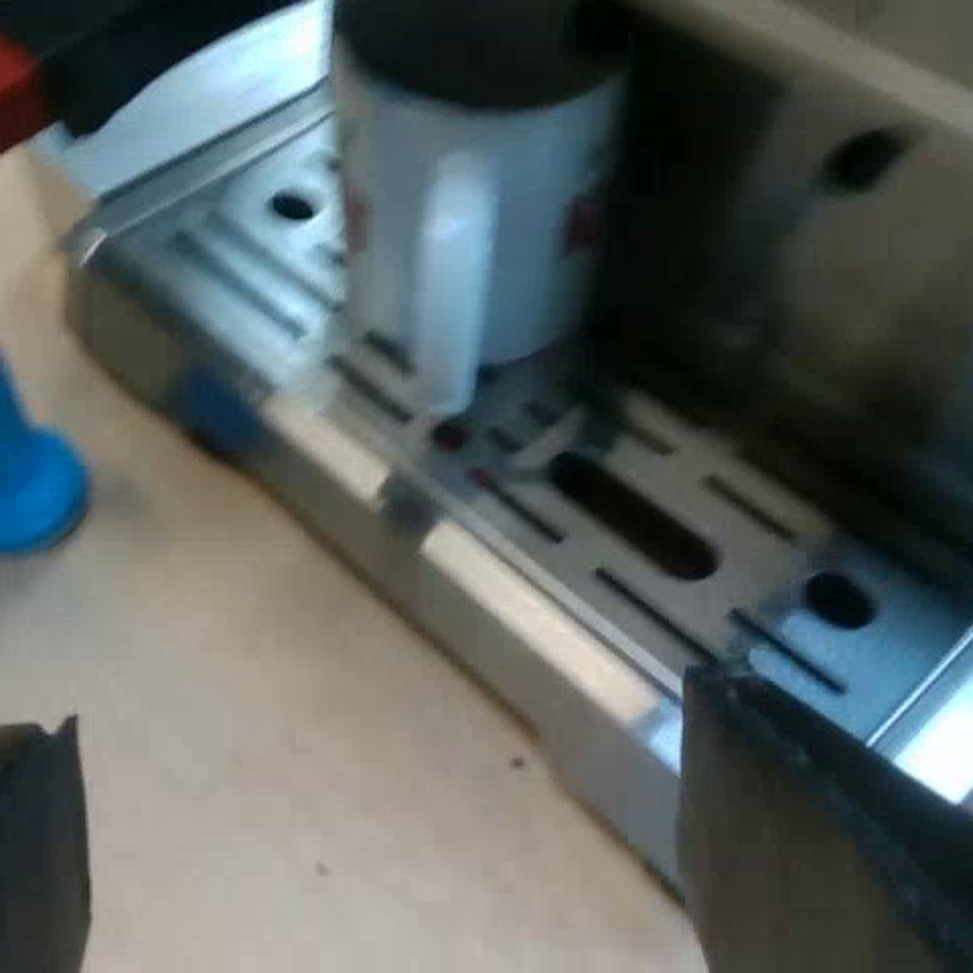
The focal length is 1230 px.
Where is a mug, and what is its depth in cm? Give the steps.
Position in the image: (473, 203)
Endpoints: (433, 414), (473, 107)
Size in the image = sqrt((473 - 433)^2 + (414 - 107)^2) = 310 px
Actual size: about 8.1 cm
Depth = focal length * actual size / size in the image = 1230 * 8.1 / 310 = 32.1 cm
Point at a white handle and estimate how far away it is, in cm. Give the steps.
Position in the image: (455, 248)
Endpoints: (436, 415), (468, 155)
Size in the image = sqrt((468 - 436)^2 + (415 - 155)^2) = 262 px
Actual size: about 6.9 cm
Depth = focal length * actual size / size in the image = 1230 * 6.9 / 262 = 32.4 cm
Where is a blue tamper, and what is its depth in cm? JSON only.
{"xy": [9, 485], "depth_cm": 39.7}
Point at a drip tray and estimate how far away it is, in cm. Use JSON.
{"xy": [627, 526], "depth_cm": 35.3}
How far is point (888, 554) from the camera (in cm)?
34.1
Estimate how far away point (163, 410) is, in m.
0.427
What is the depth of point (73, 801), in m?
0.112
